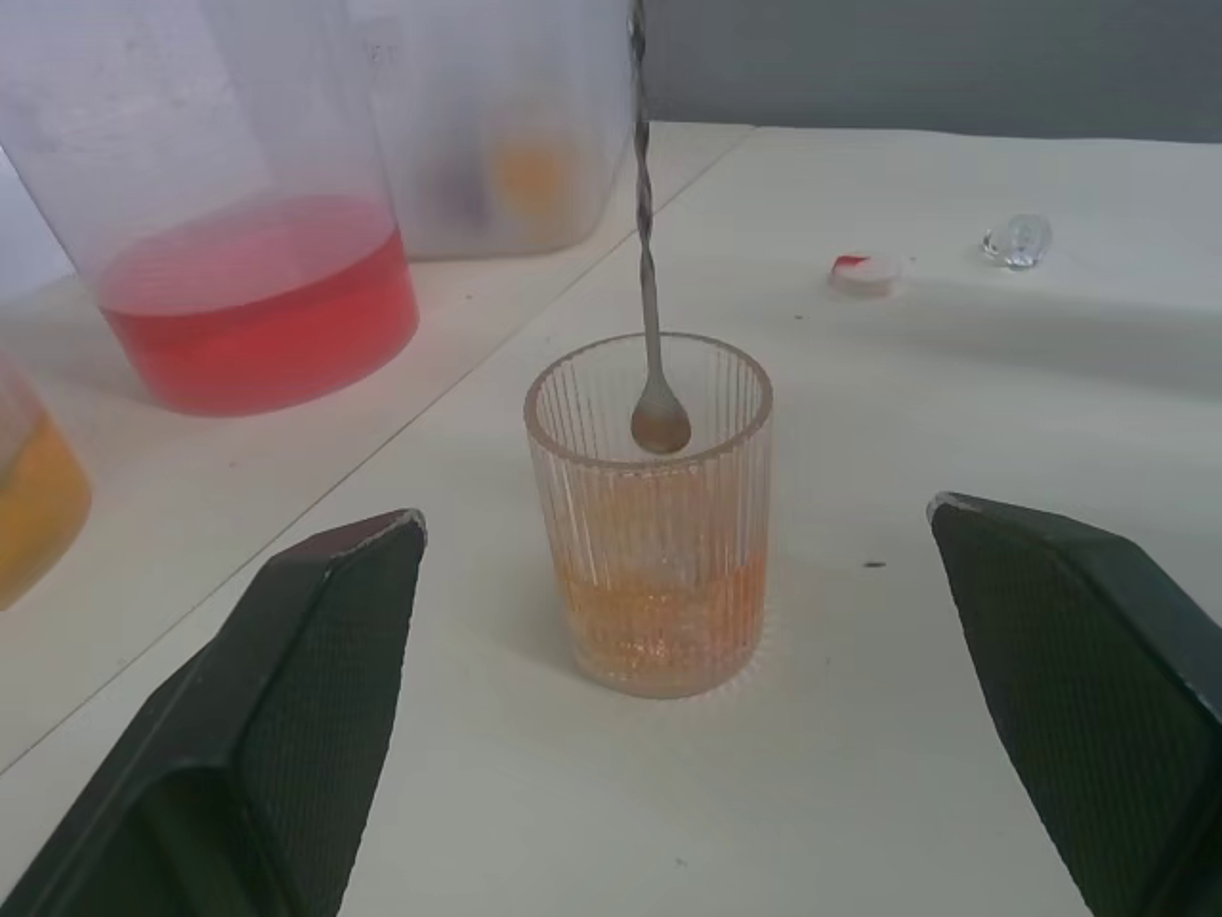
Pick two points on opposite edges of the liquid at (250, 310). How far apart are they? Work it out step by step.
True size: about 14.9 cm
Endpoints: (125, 346), (406, 266)
Size in the image = sqrt((406 - 125)^2 + (346 - 266)^2) = 292 px
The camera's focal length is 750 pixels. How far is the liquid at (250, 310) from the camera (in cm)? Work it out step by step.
Distance from the camera = focal length * true size / size in the image = 750 * 14.9 / 292 = 38.3 cm
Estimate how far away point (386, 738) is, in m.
0.083
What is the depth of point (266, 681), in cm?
6.1
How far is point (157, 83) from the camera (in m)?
0.311
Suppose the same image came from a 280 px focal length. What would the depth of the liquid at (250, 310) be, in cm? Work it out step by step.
Distance from the camera = focal length * true size / size in the image = 280 * 14.9 / 292 = 14.3 cm
